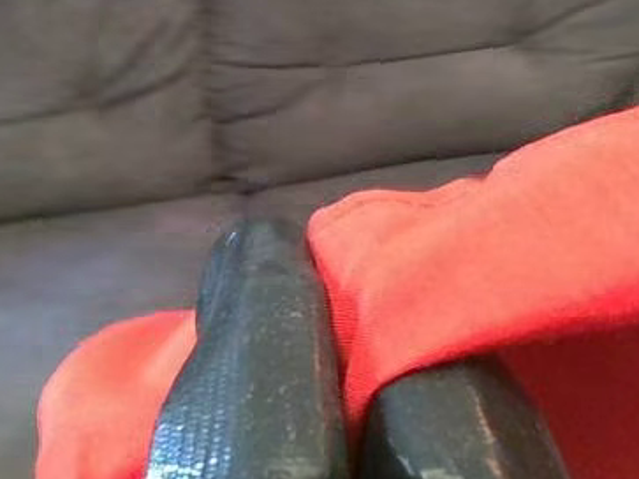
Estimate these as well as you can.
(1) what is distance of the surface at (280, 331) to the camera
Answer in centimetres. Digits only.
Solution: 6.1
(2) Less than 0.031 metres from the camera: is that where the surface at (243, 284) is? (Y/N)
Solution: N.
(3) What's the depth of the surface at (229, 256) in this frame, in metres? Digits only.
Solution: 0.078
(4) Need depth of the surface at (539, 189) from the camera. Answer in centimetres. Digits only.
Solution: 6.9
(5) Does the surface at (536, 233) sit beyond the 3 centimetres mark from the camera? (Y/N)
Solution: Y.
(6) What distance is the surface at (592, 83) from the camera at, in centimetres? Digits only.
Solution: 87.0
